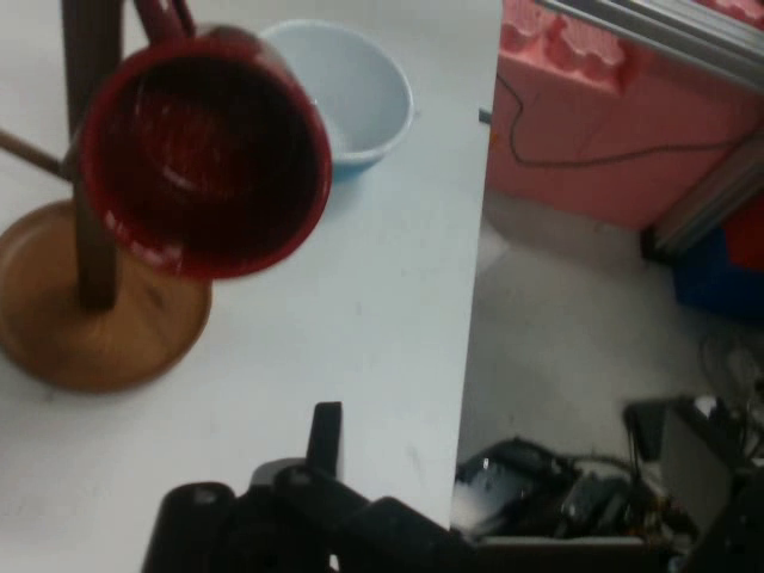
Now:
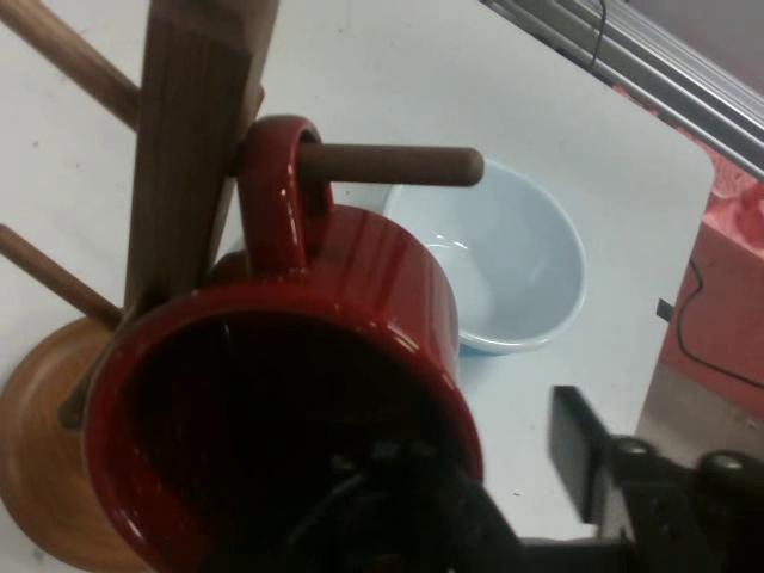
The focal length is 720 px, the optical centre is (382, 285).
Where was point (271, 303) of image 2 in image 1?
[171, 49]
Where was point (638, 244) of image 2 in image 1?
[452, 71]
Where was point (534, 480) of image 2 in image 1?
[413, 258]
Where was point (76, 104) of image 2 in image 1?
out of view
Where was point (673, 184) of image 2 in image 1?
[470, 18]
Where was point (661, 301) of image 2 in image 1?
[481, 110]
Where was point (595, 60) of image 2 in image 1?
out of view
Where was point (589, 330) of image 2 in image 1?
[429, 144]
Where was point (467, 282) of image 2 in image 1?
hidden
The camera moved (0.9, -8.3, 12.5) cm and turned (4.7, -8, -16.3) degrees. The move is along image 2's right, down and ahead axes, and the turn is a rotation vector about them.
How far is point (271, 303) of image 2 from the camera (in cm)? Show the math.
Same point in image 1: (171, 49)
Lens distortion: small
With the camera's turn undone = (171, 49) rotated by (-4.7, 8, 16.3) degrees = (341, 84)
Disparity in y = 84 − 303 = -219 px
Pixels from centre = 84 − 285 = -201 px
Depth = (focal length × move down − pixels from centre × move ahead) ÷ disparity = (720 × (-8.3) − (-201) × 12.5) ÷ (-219) = (-5976 − (-2512.5)) ÷ (-219) = -3463.5 ÷ (-219) = 15.8 cm
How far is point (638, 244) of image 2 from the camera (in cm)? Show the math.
Same point in image 1: (452, 71)
Lens distortion: small
With the camera's turn undone = (452, 71) rotated by (-4.7, 8, 16.3) degrees = (602, 171)
Disparity in y = 171 − 244 = -73 px
Pixels from centre = 171 − 285 = -114 px
Depth = (focal length × move down − pixels from centre × move ahead) ÷ disparity = (720 × (-8.3) − (-114) × 12.5) ÷ (-73) = (-5976 − (-1425)) ÷ (-73) = -4551 ÷ (-73) = 62.3 cm
